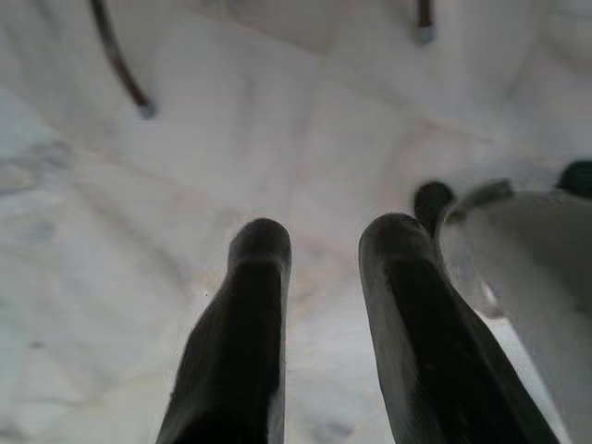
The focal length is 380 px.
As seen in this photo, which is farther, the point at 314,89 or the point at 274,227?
the point at 314,89

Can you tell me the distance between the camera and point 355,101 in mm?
568

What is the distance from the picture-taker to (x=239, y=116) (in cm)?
59.7

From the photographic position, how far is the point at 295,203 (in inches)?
23.91

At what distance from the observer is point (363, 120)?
570 mm

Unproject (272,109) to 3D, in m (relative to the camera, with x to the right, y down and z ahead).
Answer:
(-0.041, -0.174, 0.588)

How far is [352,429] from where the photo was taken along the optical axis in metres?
0.662

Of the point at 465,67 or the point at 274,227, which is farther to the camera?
the point at 465,67

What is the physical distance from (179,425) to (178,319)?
0.654 metres

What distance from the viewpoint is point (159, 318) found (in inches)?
27.08

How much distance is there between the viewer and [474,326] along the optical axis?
0.215 ft

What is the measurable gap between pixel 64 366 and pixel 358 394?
598 millimetres

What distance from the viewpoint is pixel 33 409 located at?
798mm

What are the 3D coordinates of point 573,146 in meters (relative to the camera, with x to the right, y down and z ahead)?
(0.392, -0.106, 0.534)

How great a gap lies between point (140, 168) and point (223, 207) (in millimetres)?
157

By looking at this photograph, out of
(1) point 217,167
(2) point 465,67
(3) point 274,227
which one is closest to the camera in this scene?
(3) point 274,227

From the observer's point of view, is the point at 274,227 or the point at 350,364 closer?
the point at 274,227

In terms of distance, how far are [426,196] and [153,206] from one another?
0.447 meters

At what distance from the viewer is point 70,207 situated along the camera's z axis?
2.212ft

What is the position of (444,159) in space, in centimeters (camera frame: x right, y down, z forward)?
(21.7, -9.2, 56.2)

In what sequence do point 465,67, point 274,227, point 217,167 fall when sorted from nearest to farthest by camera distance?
point 274,227, point 465,67, point 217,167

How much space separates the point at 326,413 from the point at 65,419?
0.560m

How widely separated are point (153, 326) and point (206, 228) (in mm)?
225
